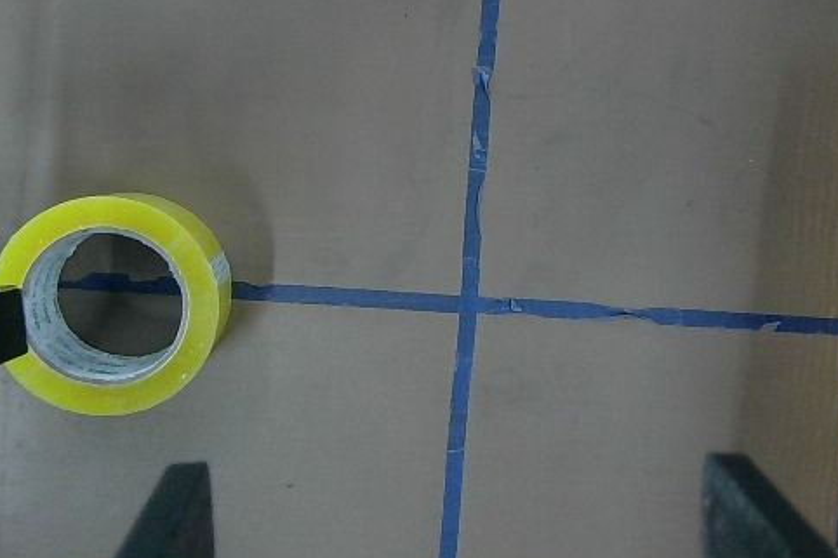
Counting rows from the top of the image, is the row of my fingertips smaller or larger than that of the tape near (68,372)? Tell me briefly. The row number is larger for the fingertips.
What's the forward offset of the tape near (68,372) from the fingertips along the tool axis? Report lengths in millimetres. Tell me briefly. Looks like 235 millimeters.
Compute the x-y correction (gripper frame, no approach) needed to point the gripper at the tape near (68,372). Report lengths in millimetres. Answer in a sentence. Move the gripper 173 millimeters to the left and 56 millimeters down.
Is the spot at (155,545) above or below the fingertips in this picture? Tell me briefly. The spot at (155,545) appears below the fingertips in the picture.
